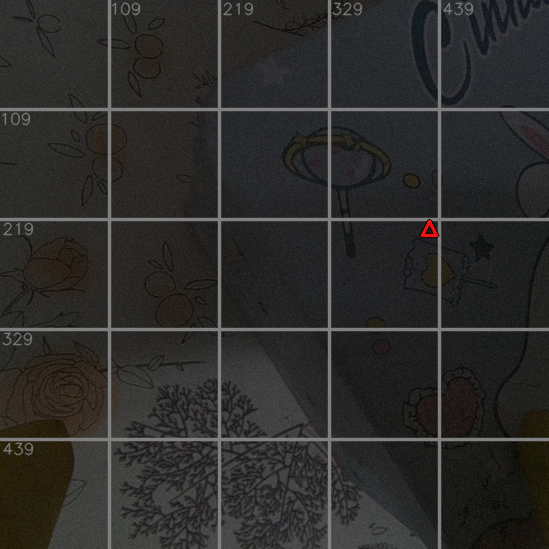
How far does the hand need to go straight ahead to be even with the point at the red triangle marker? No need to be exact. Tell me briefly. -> About 18 mm, forward only.
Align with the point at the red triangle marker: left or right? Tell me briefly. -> Going by the photo, right.
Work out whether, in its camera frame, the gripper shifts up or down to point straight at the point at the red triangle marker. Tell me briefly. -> Go up.
